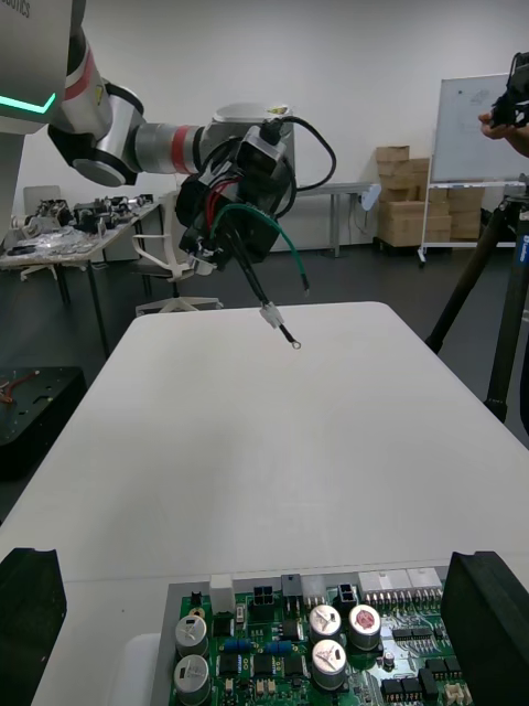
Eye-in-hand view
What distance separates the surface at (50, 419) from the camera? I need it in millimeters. Maybe 1913 mm.
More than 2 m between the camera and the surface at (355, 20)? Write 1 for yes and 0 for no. 1
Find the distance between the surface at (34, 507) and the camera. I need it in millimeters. 553 mm.
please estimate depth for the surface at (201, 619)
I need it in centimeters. That's 24.9 cm.
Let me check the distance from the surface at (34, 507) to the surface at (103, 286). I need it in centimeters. I'd say 413.2 cm.
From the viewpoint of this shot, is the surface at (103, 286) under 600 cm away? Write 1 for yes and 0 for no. 1
